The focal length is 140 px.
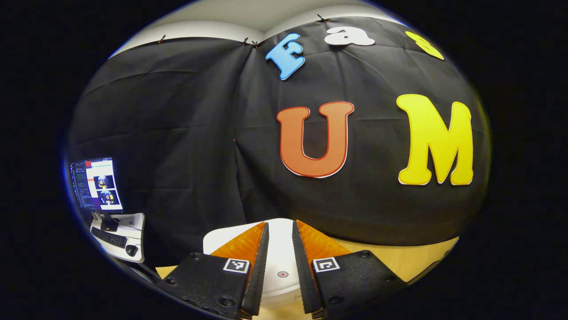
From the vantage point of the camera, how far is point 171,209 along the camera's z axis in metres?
0.583

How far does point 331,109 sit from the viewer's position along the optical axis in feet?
1.464

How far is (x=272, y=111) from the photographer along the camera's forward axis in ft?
2.027

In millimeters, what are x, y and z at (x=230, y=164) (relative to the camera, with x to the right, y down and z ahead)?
(-268, 3, 705)

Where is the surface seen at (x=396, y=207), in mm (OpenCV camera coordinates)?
(368, 159, 328)

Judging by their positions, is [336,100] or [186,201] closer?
[336,100]

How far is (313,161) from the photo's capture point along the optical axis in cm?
51.3

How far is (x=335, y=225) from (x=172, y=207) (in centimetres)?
83.3

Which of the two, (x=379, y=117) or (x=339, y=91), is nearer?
(x=379, y=117)

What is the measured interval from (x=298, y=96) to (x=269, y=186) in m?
0.471

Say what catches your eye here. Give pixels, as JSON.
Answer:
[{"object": "keyboard", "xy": [110, 238]}, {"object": "white desk", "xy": [135, 222]}, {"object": "mouse", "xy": [131, 250]}, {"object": "white garbage bin", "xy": [279, 260]}]

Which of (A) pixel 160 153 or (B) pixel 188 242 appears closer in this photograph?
(A) pixel 160 153

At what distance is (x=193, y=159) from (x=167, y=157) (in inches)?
6.28

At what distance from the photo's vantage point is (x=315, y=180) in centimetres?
51.7

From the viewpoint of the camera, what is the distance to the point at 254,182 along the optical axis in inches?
27.61

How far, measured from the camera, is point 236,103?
684mm

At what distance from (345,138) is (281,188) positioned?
350mm

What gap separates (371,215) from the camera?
15.22 inches
